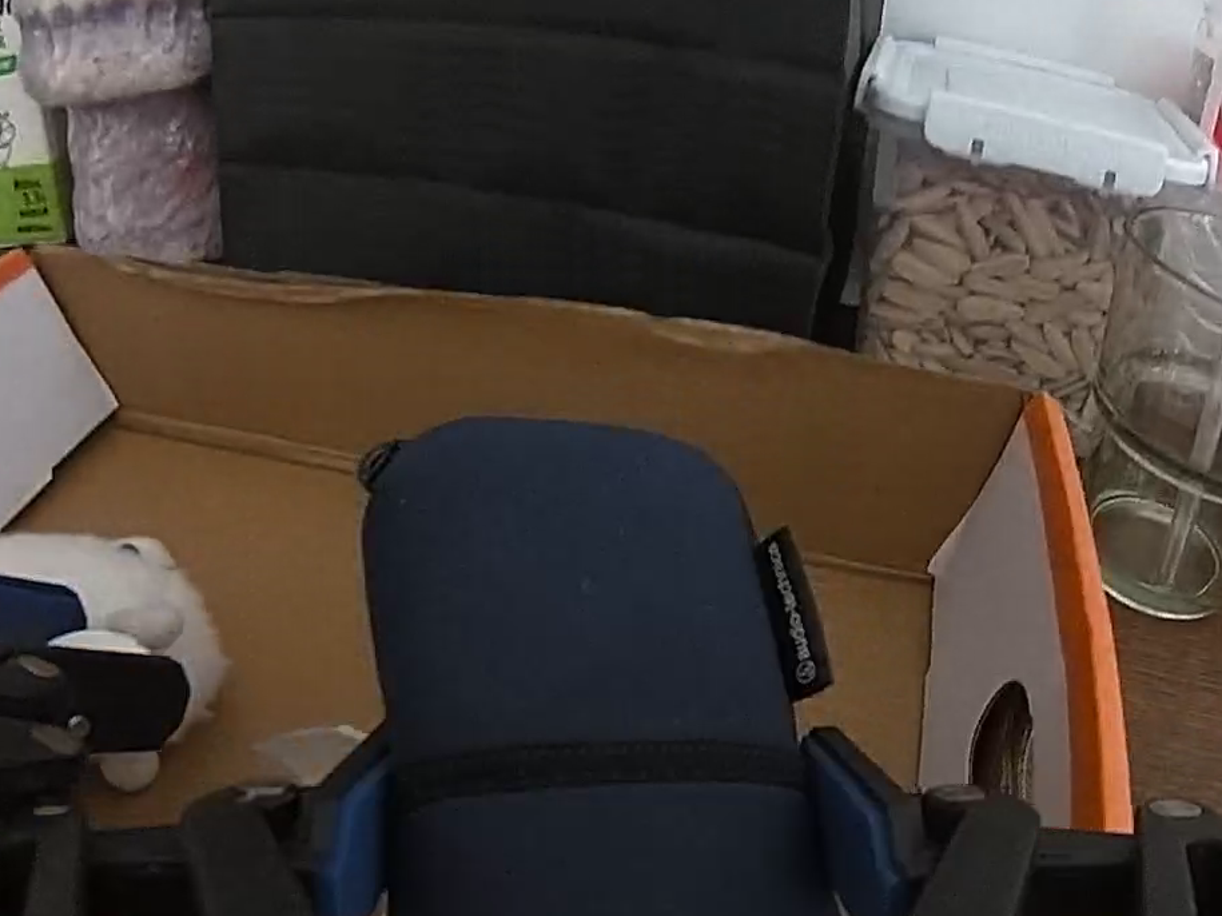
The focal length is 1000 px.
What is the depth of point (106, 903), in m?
0.08
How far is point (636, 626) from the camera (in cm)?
13.1
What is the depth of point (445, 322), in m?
0.27
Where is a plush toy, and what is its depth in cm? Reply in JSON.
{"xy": [139, 602], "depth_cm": 21.0}
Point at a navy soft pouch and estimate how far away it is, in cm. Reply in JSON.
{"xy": [598, 825], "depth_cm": 11.1}
